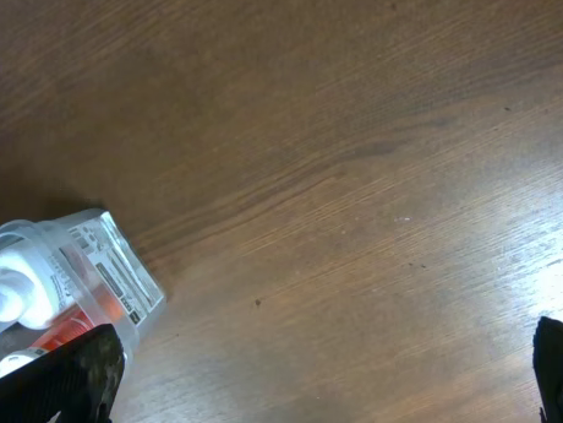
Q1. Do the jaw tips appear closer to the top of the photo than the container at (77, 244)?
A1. No

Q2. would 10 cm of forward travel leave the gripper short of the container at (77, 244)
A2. Yes

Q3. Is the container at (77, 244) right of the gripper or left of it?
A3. left

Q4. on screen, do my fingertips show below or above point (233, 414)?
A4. Above

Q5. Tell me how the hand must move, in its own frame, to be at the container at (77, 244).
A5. 17.4 cm left, 7.8 cm down, 17.7 cm forward

